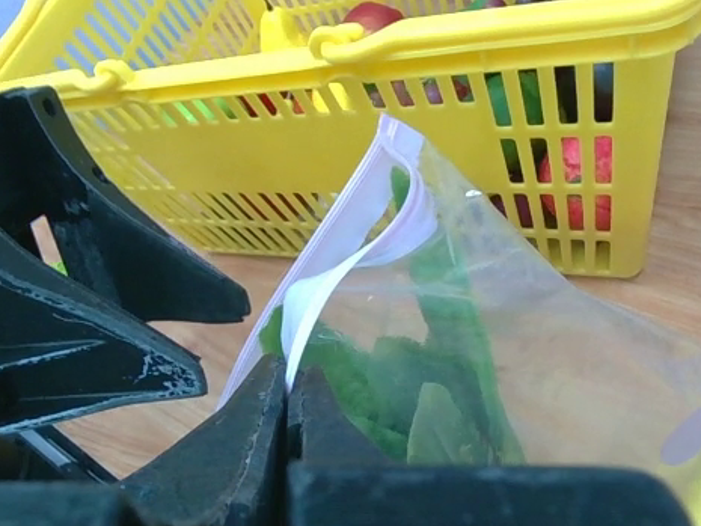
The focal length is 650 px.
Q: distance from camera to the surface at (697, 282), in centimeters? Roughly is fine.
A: 42 centimeters.
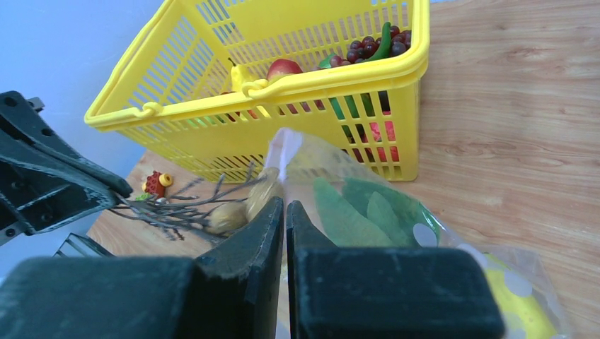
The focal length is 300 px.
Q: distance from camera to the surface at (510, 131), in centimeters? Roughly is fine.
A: 41 centimeters.
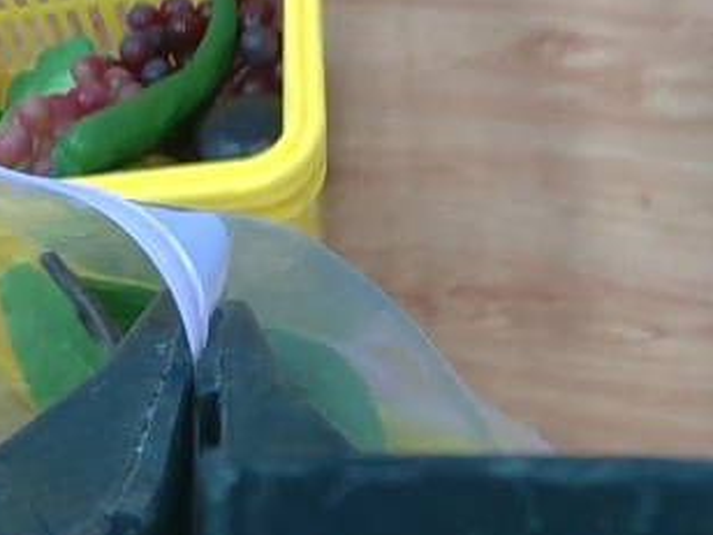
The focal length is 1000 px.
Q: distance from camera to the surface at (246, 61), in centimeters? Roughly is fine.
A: 52 centimeters.
